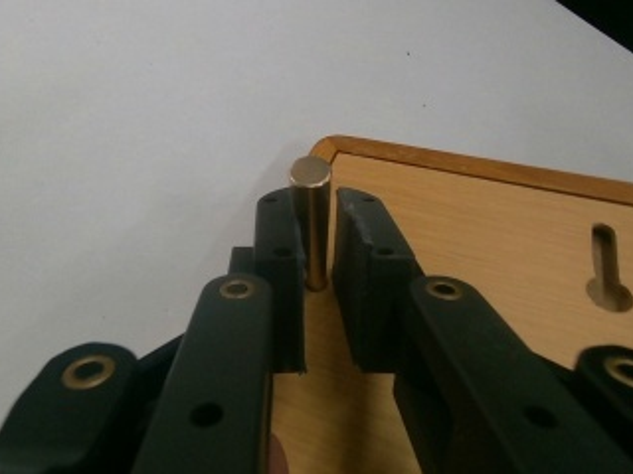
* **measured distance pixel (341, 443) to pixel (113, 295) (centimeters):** 7.2
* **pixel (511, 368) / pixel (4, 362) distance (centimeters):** 10.8
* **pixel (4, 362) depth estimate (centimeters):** 9.7
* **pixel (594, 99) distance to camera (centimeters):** 28.7
